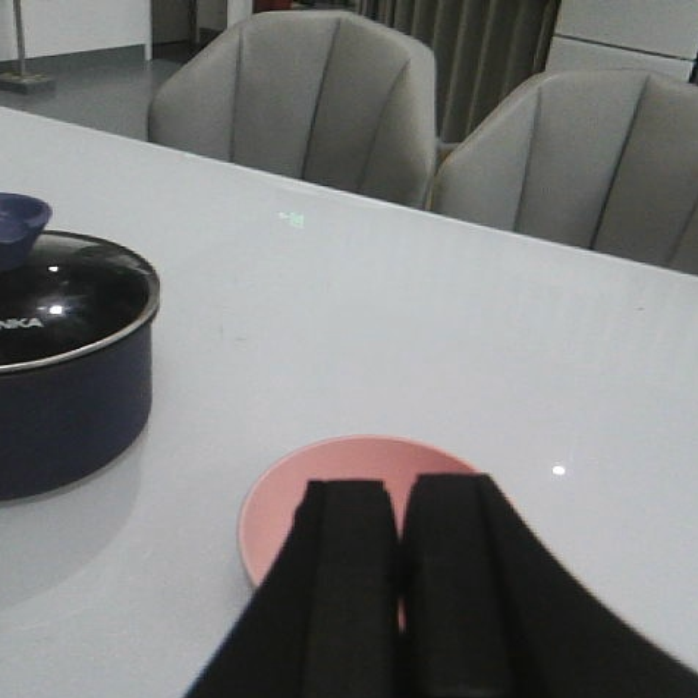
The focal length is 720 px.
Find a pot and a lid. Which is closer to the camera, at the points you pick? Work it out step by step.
Pot: pixel (37, 340), depth ≈ 37.1 cm
Lid: pixel (82, 292), depth ≈ 42.3 cm
Compare the depths: 37.1 < 42.3
Closer to the camera: pot
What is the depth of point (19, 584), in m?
0.352
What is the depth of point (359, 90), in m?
1.155
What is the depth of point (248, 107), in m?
1.197
